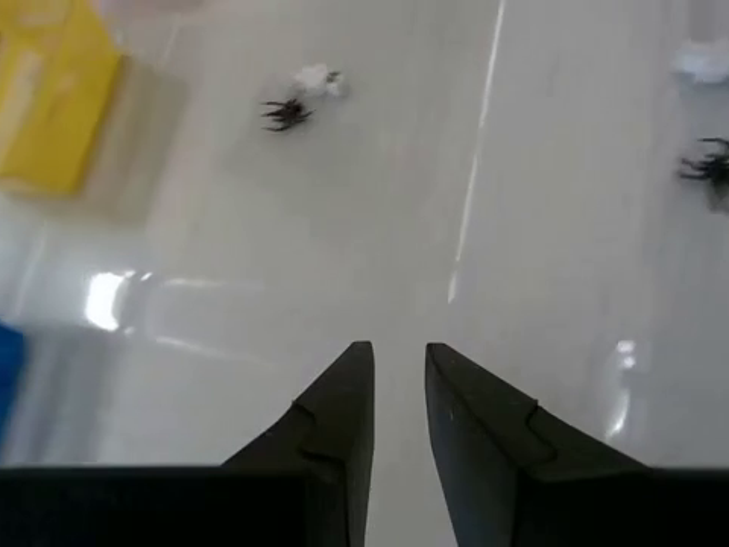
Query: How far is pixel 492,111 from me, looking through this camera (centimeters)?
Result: The camera is 25.7 centimeters from pixel 492,111.
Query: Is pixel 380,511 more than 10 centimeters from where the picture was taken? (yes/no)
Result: Yes.
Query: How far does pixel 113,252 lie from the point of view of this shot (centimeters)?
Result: 32.7 centimeters, roughly.
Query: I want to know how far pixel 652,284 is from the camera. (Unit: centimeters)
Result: Roughly 20.9 centimeters from the viewpoint.
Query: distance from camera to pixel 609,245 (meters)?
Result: Somewhere near 0.219 meters.
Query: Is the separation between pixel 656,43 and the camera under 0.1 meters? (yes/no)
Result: No.
